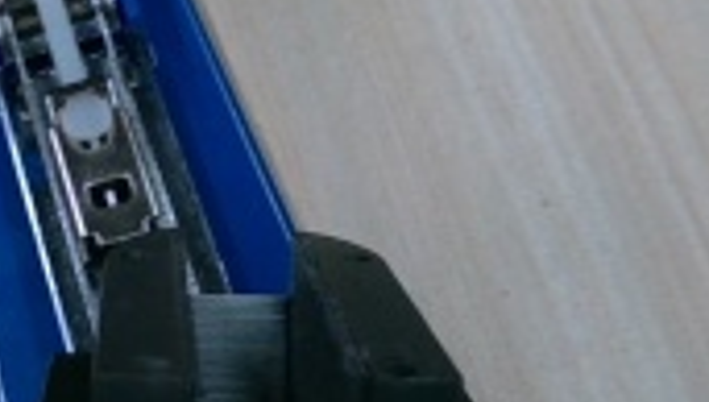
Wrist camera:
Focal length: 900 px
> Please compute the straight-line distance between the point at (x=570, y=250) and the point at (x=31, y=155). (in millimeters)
~91 mm
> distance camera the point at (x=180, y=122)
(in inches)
~6.0 in
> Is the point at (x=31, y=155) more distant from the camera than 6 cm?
yes
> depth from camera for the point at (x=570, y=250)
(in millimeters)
~163 mm
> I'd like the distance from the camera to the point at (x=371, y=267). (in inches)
~3.8 in
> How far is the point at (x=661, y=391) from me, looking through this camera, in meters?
~0.157 m
